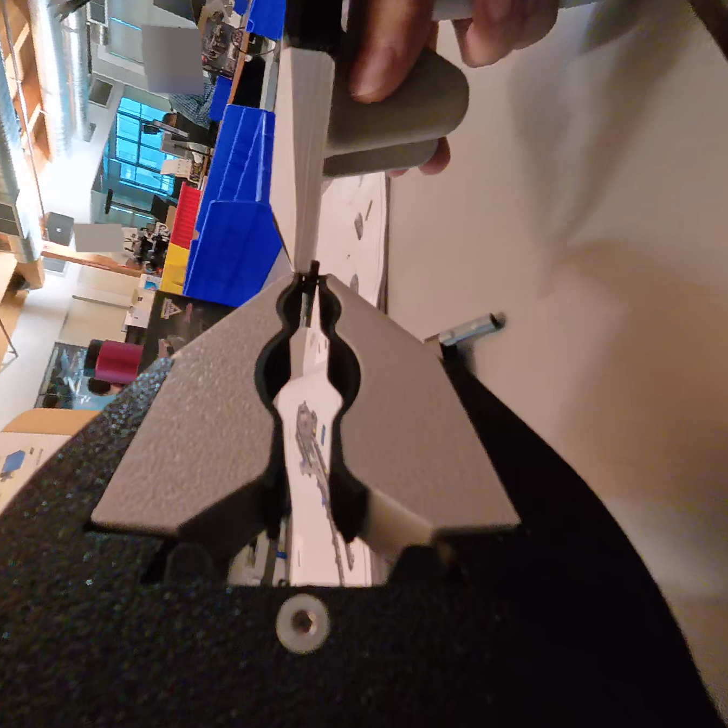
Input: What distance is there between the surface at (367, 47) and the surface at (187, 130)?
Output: 4044 mm
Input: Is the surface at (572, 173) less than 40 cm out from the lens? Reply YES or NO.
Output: YES
